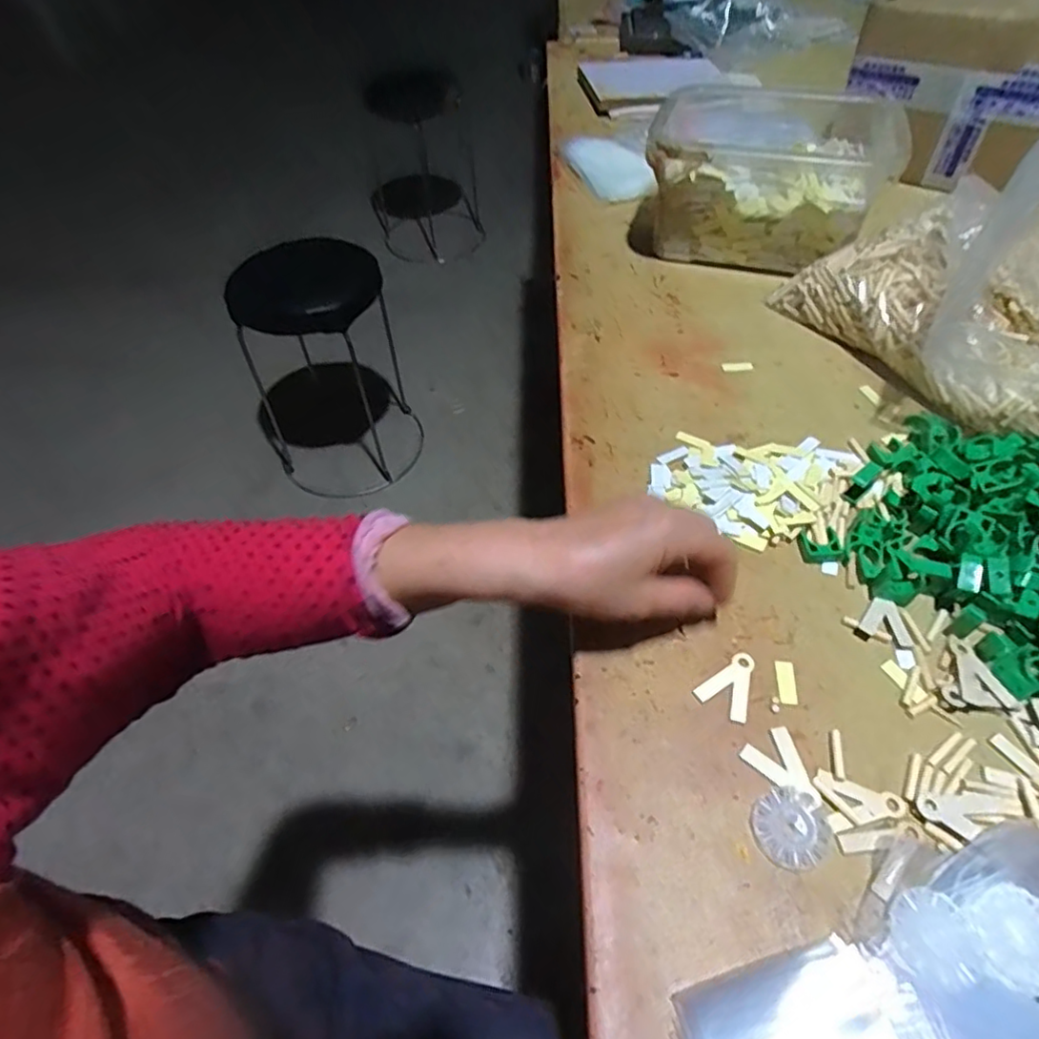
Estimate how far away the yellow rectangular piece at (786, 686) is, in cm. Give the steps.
Edge pixels: (784, 661), (788, 706)
True size ≈ 2.8 cm
Size in the image = sqrt((788 - 784)^2 + (706 - 661)^2) = 45 px
Focal length ≈ 620 px
Distance from the camera = focal length * true size / size in the image = 620 * 2.8 / 45 = 38.6 cm
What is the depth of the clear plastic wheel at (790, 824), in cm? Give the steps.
Edge pixels: (791, 787), (791, 871)
True size ≈ 4.4 cm
Size in the image = 871 - 787 = 84 px
Distance from the camera = focal length * true size / size in the image = 620 * 4.4 / 84 = 32.5 cm
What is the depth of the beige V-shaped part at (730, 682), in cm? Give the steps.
Edge pixels: (740, 652), (740, 724)
True size ≈ 4.4 cm
Size in the image = 724 - 652 = 72 px
Distance from the camera = focal length * true size / size in the image = 620 * 4.4 / 72 = 37.9 cm
